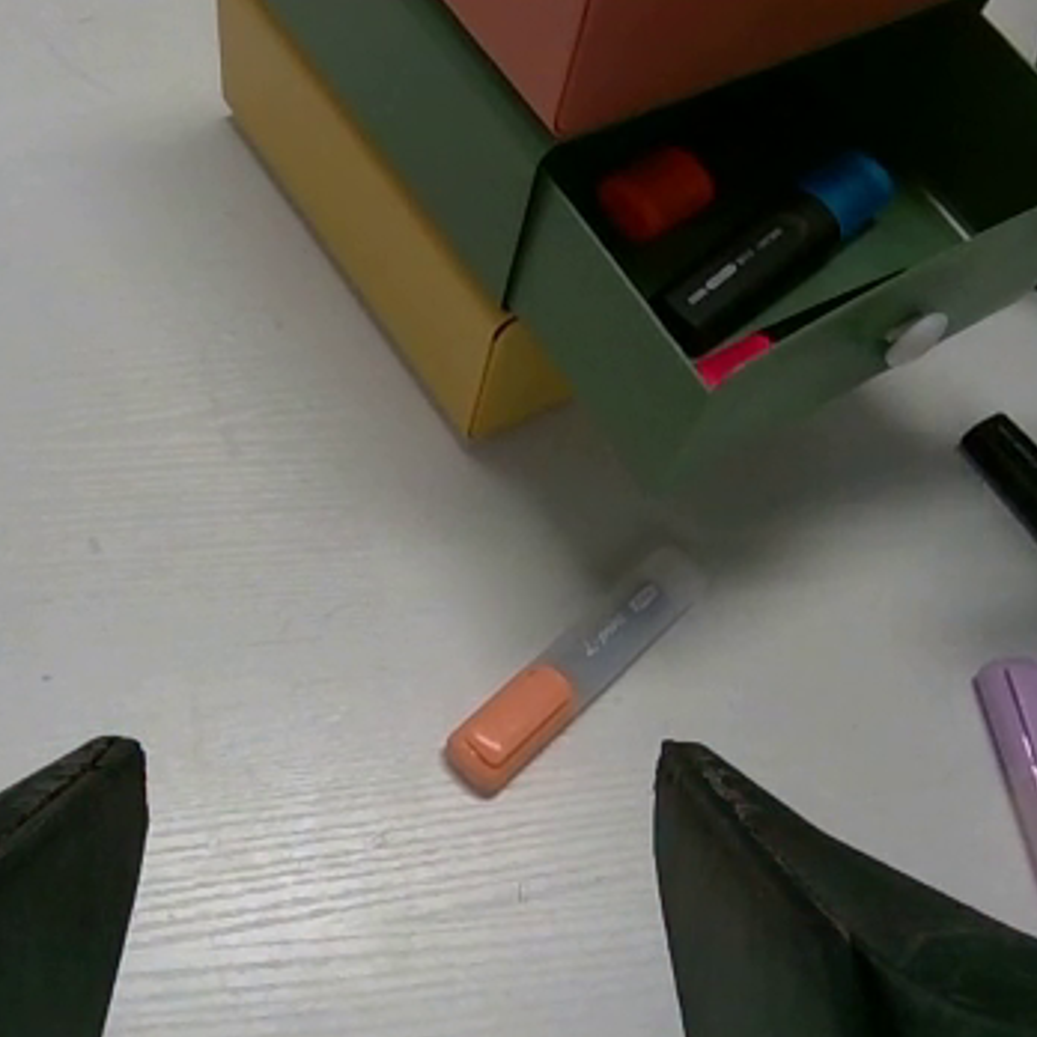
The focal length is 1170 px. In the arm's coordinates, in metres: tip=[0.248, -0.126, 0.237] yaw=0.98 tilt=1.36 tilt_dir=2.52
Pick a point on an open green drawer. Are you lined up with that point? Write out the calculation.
Open green drawer: pixel (758, 400)
Spot straight below the gripper: (297, 1034)
Gap right in the picture ~ 0.114 m
Gap up in the picture ~ 0.158 m
Picture right, in the arm's axes = (cos(yaw), sin(yaw)) = (cos(0.98), sin(0.98)) = (0.557, 0.830)
Picture up, in the arm's axes = (-sin(yaw), cos(yaw)) = (-0.830, 0.557)
Move = gap right * picture right + gap up * picture up = 0.114 * (0.557, 0.830) + 0.158 * (-0.830, 0.557) = (-0.068, 0.183) m
Goal = tip + move = (0.248, -0.126) + (-0.068, 0.183) = (0.180, 0.057) m
Length of the move = sqrt((-0.068)**2 + 0.183**2) = 0.195 m
Lined up (within 0.02 m)? 0.195 >= 0.02, so no
